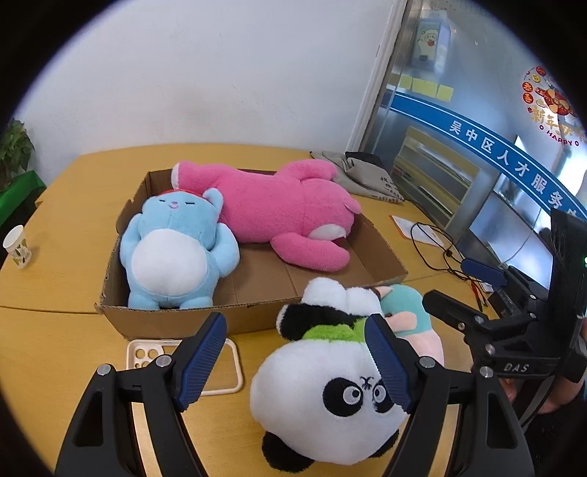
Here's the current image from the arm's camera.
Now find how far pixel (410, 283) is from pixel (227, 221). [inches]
15.6 in

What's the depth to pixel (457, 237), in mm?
680 mm

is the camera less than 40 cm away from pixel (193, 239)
yes

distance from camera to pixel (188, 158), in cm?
66.5 cm

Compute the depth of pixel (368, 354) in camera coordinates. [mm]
180 mm

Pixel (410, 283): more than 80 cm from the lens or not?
no

